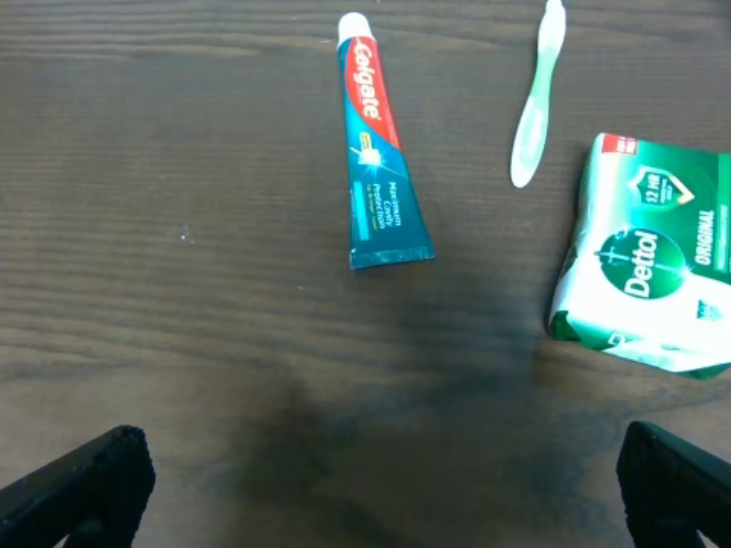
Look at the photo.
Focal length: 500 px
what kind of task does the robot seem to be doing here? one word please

grasping

How much distance separates the camera from the soap box at pixel <655, 250>?

From the lens, the soap box at pixel <655, 250> is about 16.6 centimetres away.

What is the depth value of pixel <64, 195>?

Judging by eye, pixel <64, 195> is 24.0 centimetres from the camera.

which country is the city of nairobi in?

kenya

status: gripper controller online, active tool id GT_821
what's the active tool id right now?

GT_821

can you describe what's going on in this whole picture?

a few toiletries are spread out on a dark wooden surface: a tube of colgate, a pale green and white brush-like handle and a green and white dettol pack. two black gripper fingers poke in from the bottom corners, and nothing is being held yet.

What's the z-distance of pixel <343, 102> from the camera?

The scene depth at pixel <343, 102> is 25.2 centimetres.

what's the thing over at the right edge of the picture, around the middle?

a green and white dettol pack

Pixel <210, 254> — depth?

Pixel <210, 254> sits 21.6 centimetres from the camera.

